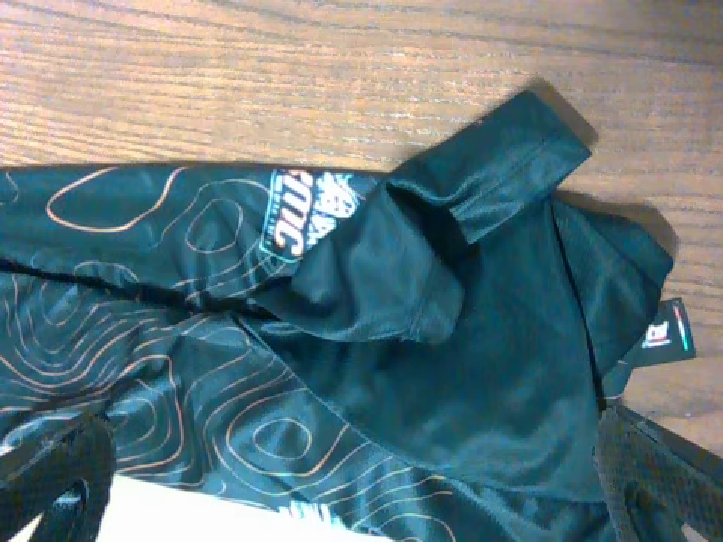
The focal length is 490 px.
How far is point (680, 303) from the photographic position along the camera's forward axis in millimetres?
237

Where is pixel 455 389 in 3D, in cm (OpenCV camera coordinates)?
(4.6, 5.7, 23.8)

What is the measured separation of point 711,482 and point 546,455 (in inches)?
6.95

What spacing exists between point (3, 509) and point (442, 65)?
25.5cm

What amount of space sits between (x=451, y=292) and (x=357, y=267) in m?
0.047

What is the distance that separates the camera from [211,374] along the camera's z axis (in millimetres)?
286

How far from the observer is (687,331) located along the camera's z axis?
0.237m

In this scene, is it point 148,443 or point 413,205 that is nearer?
point 413,205

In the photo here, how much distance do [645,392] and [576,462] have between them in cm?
5.2

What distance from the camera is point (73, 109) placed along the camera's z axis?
32.6 centimetres

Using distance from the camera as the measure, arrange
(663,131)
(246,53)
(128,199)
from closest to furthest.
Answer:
(663,131) < (246,53) < (128,199)

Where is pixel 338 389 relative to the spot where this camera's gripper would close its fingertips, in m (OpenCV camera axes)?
(-0.010, 0.027, 0.161)

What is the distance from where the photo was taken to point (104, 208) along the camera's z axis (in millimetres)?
321

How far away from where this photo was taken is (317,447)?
265 mm

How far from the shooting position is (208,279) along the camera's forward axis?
0.963 feet

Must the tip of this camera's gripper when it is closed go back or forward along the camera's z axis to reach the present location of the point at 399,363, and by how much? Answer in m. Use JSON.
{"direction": "forward", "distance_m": 0.154}

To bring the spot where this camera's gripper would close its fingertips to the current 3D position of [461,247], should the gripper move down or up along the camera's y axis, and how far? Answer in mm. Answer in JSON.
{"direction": "up", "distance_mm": 46}

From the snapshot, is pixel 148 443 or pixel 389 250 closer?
pixel 389 250

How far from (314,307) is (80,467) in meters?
0.172

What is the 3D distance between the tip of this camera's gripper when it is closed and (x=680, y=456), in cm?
5.5

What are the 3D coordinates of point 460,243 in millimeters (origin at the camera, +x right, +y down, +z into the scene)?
(50, -14, 249)

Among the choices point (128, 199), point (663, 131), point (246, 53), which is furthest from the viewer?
point (128, 199)

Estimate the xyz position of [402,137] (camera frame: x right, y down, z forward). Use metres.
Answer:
(0.022, -0.073, 0.266)

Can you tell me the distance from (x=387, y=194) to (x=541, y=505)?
17.1 cm

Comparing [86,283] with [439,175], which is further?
[86,283]

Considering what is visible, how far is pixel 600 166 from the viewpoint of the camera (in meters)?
0.241

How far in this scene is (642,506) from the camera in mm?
84
